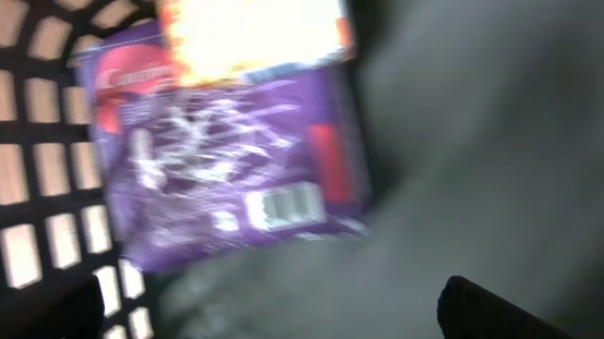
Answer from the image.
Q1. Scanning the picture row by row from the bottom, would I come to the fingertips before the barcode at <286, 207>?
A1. yes

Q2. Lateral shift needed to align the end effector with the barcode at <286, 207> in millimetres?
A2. 9 right

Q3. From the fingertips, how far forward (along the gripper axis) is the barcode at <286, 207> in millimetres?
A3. 76

